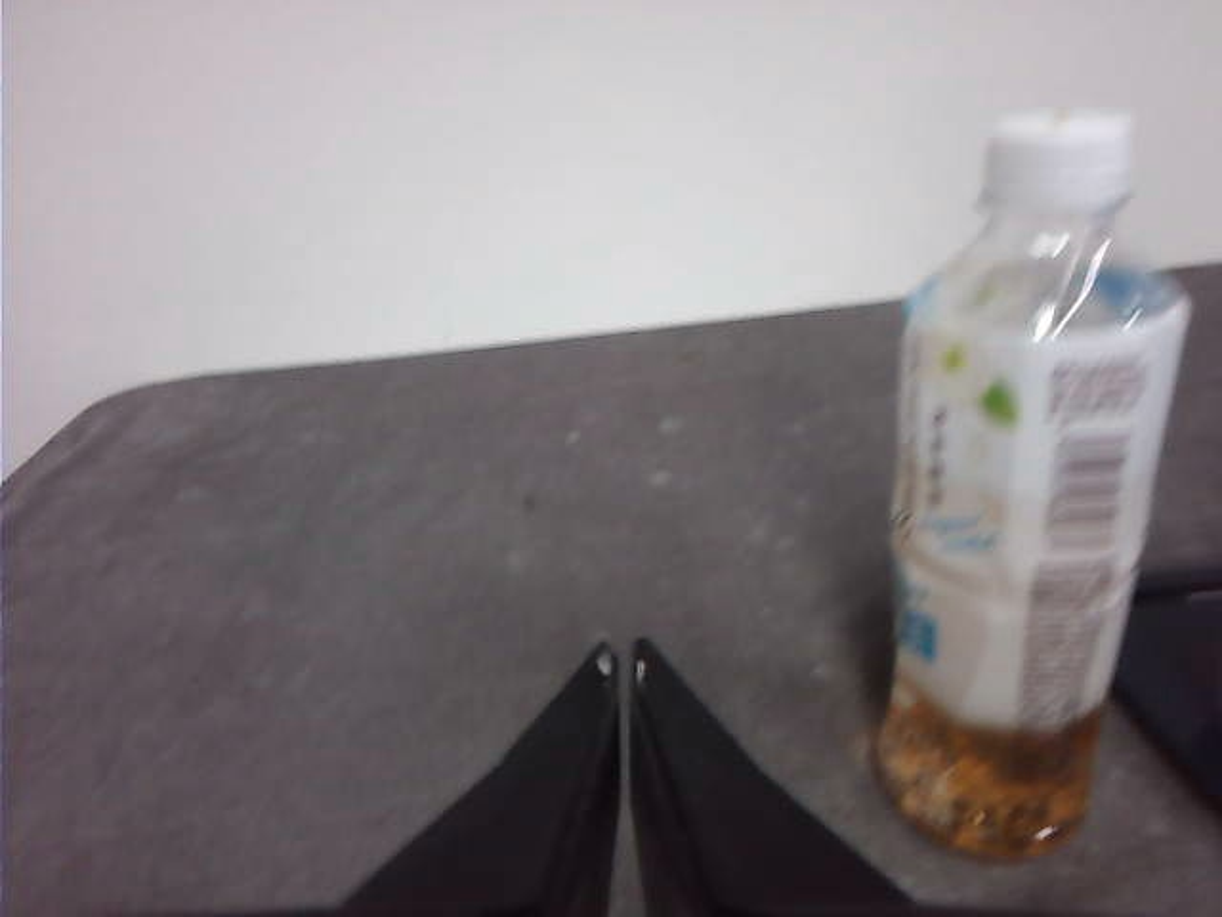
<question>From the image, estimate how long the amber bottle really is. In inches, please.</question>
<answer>I'd say 8.2 in.</answer>
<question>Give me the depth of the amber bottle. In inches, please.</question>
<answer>Depth: 8.3 in.</answer>
